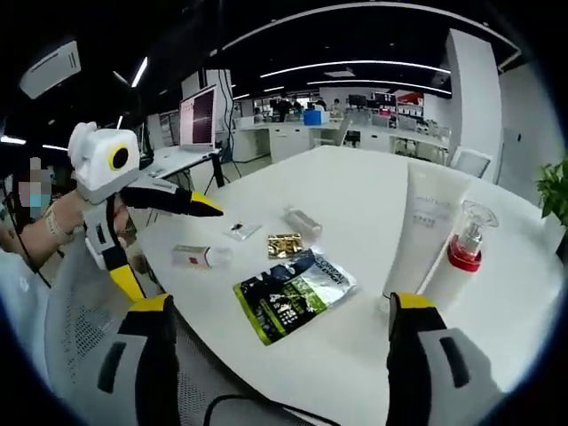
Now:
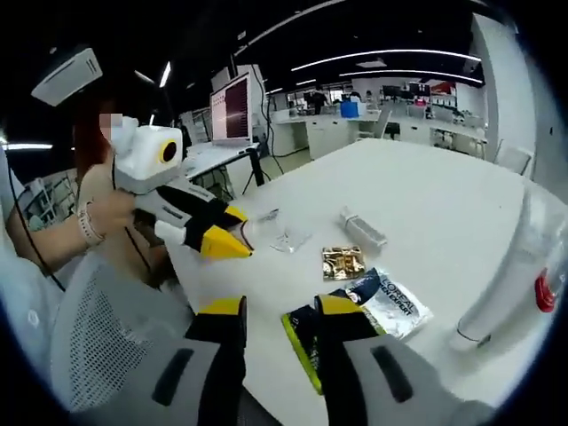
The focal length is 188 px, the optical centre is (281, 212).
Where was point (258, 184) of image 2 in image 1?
[219, 185]
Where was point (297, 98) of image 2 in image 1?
[264, 105]
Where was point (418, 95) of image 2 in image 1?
[384, 105]
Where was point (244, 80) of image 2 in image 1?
[211, 91]
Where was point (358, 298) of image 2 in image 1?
[295, 271]
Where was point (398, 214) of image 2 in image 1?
[337, 209]
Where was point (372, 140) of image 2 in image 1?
[329, 147]
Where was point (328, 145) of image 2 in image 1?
[290, 151]
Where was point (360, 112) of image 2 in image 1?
[323, 120]
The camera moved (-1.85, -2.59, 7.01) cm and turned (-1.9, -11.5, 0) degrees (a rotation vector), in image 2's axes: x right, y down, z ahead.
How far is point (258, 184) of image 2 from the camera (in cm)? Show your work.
Same point in image 1: (219, 185)
Lens distortion: small
With the camera's turn undone = (219, 185) rotated by (1.9, 11.5, 0) degrees = (259, 180)
Parallax in y = 180 - 184 = -4 px, too small to triangulate
Depth ~ 77.5 cm
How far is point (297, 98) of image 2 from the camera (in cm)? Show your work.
Same point in image 1: (264, 105)
Lens distortion: too large to triangulate
Depth ~ 469.6 cm
